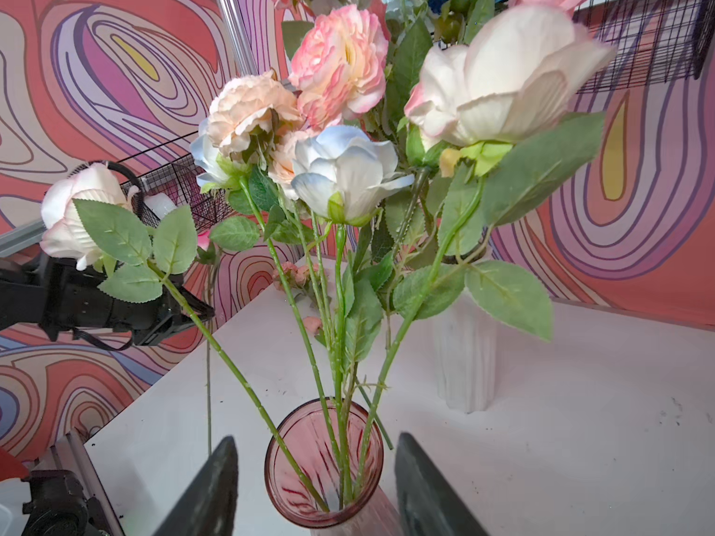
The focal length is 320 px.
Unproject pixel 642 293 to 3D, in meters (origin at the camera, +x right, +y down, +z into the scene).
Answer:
(0.471, 0.040, 0.613)

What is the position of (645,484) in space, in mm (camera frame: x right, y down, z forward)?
(314, 225, 402)

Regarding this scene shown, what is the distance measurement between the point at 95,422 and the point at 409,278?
2.618 ft

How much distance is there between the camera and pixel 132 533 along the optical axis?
41.0 centimetres

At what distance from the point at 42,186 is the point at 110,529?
0.558 metres

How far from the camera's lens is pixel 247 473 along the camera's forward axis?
0.463 meters

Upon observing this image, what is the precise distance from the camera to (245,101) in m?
0.218

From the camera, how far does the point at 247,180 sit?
292 mm

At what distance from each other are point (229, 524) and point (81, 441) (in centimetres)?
76.7

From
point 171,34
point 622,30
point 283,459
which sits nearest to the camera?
point 283,459

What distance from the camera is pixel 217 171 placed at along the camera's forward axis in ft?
0.949

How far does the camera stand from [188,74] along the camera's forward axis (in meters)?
0.689

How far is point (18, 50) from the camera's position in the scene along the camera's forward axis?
0.453 metres

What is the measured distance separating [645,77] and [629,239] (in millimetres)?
226

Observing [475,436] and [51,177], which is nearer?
[475,436]

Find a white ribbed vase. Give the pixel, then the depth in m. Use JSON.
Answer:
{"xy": [463, 361], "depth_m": 0.443}

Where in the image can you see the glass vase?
(324, 478)

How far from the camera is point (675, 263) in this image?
57.2 cm

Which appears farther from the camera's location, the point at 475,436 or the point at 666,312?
the point at 666,312
